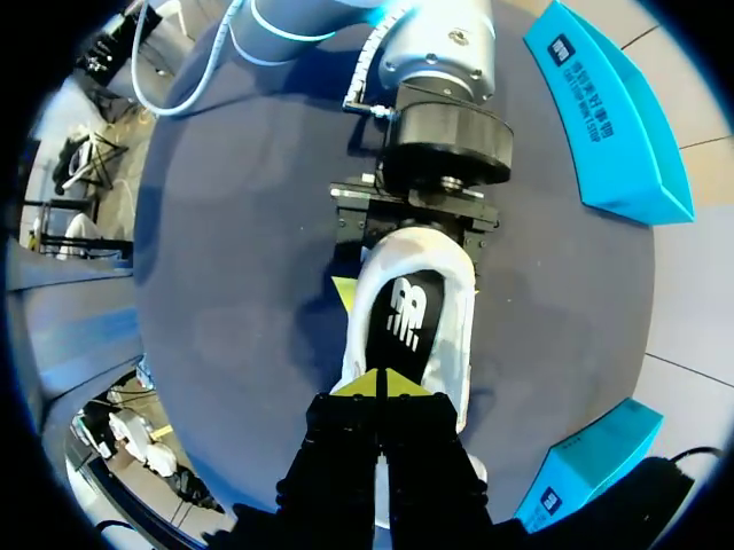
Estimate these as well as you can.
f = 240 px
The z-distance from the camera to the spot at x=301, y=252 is 223 mm.
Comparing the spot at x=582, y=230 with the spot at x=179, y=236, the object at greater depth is the spot at x=582, y=230.
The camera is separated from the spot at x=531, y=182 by 235 mm.
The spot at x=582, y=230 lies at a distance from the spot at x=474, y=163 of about 276 mm.
